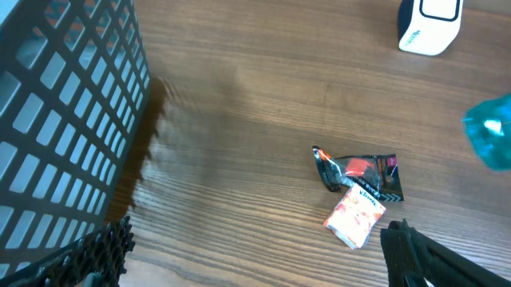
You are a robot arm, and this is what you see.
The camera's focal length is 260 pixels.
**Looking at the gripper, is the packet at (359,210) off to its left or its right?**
right

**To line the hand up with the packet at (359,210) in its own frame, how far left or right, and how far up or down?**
5.5in to the right, 6.3in down

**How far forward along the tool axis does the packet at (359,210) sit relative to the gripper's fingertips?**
8.0in

